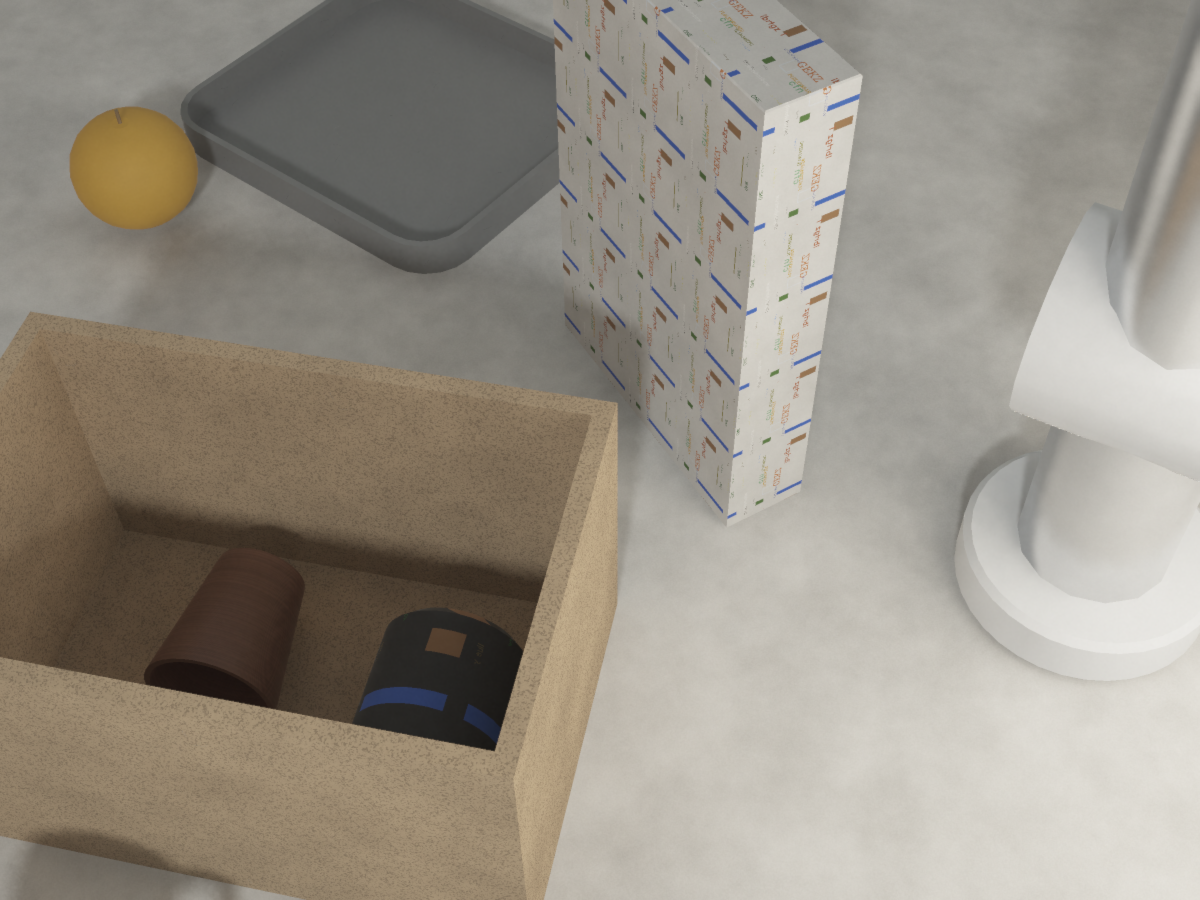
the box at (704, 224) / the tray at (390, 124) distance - 44.1 centimetres
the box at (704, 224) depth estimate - 74.8 centimetres
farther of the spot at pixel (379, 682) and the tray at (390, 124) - the tray at (390, 124)
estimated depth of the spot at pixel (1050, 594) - 81.0 centimetres
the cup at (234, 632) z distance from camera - 76.1 centimetres
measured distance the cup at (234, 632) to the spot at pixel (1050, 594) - 42.6 centimetres
